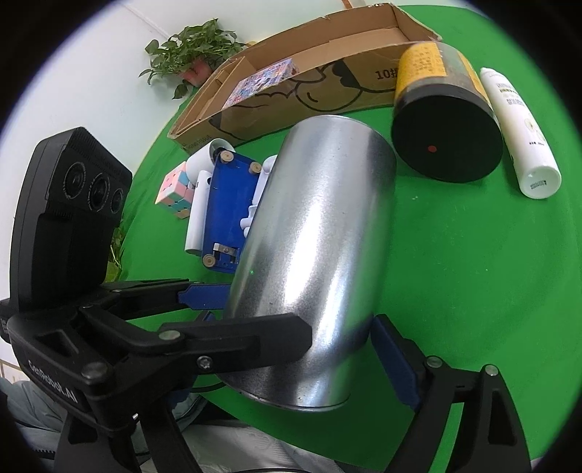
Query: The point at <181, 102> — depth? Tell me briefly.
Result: The depth is 85.6 cm.
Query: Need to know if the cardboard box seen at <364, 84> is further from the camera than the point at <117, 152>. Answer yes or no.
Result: No
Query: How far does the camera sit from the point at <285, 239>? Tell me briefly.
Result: 10.4 cm, roughly.
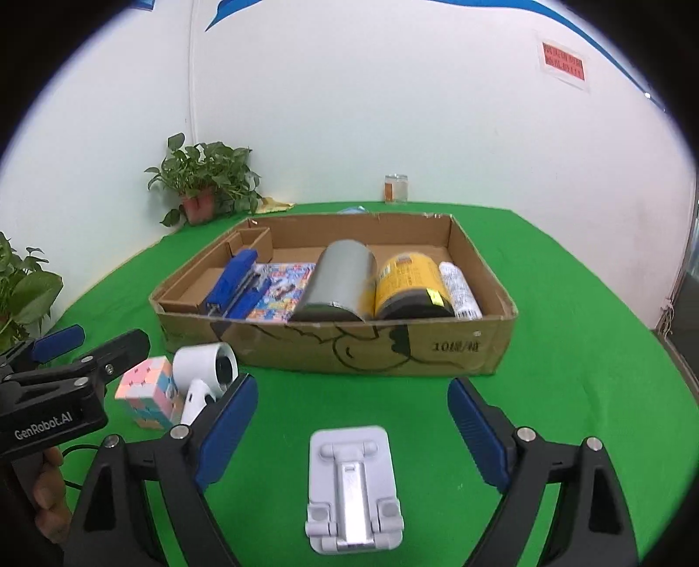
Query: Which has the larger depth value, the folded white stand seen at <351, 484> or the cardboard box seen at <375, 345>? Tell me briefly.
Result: The cardboard box is more distant.
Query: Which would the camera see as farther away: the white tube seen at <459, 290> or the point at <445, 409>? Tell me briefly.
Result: Probably the white tube seen at <459, 290>.
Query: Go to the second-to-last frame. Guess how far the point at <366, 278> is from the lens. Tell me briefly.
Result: I'd estimate 10.3 cm.
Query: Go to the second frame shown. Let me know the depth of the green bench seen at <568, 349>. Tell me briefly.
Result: Close to 27.1 cm.
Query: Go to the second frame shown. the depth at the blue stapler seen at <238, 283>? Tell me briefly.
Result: That's 31.7 cm.
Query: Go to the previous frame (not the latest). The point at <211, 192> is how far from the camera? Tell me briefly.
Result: Approximately 21.1 cm.
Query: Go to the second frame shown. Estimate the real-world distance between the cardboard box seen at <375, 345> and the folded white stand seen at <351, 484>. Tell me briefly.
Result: Somewhere around 12.8 cm.
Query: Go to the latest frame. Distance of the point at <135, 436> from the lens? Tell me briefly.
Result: Roughly 19.8 cm from the viewpoint.
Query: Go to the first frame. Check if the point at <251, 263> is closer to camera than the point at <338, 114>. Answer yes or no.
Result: Yes
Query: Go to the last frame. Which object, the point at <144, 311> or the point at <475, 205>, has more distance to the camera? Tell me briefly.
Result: The point at <475, 205>, it's more distant.
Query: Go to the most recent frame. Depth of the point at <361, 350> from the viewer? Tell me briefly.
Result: Roughly 25.4 cm.
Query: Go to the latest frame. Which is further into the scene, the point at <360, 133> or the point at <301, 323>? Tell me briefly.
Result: The point at <360, 133> is more distant.
